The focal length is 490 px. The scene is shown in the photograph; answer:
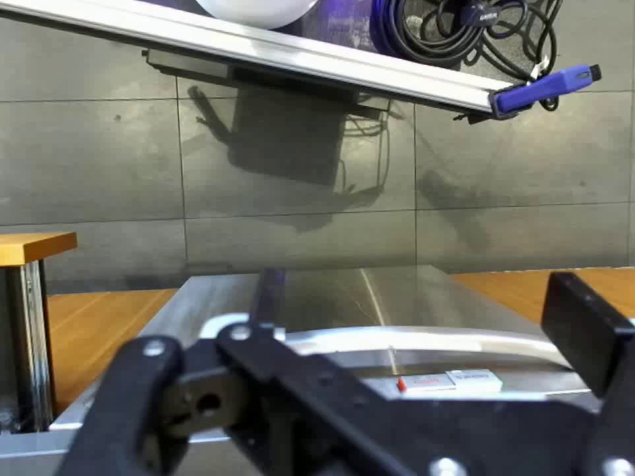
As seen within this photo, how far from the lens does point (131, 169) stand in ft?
4.003

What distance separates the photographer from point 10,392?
0.475 meters

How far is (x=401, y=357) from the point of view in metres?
0.536

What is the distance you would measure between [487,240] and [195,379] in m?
1.301

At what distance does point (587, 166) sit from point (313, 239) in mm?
786

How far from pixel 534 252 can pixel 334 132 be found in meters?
0.645

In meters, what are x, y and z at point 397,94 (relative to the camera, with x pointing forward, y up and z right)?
(0.479, 0.142, 0.080)

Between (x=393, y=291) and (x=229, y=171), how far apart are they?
0.539 m

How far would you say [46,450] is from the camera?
413 mm

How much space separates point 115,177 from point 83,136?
4.87 inches

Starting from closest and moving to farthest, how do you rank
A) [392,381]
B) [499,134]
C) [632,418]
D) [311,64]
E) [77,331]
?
[632,418] < [311,64] < [392,381] < [77,331] < [499,134]

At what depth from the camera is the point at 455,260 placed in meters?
1.307

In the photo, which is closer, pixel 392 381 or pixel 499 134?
pixel 392 381

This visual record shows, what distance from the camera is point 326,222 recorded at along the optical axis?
126.0 centimetres

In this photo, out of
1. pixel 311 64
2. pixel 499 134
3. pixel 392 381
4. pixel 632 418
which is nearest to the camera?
pixel 632 418

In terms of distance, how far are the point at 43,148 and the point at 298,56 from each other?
999 millimetres

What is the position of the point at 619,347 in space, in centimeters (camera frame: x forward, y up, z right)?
(12.3, -2.8, 7.7)

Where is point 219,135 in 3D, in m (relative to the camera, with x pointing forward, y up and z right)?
(1.226, 0.259, -0.246)

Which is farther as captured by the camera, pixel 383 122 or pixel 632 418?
pixel 383 122

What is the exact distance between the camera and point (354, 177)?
126.0 centimetres

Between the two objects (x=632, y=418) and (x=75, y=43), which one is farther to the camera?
(x=75, y=43)

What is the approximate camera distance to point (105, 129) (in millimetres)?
1210

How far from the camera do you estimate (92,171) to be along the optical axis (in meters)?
1.216
